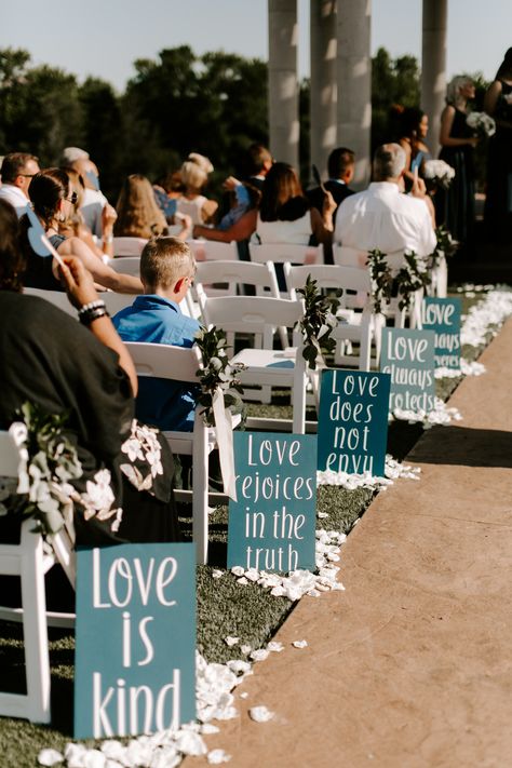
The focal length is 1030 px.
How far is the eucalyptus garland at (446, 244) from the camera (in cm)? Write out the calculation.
Edges: (443, 226), (435, 265)
Physical size: about 33.5 cm
Size in pixels = sqrt((443 - 435)^2 + (265 - 226)^2) = 40 px
Distance from the camera = focal length * physical size / size in pixels = 1030 * 33.5 / 40 = 862.6 cm
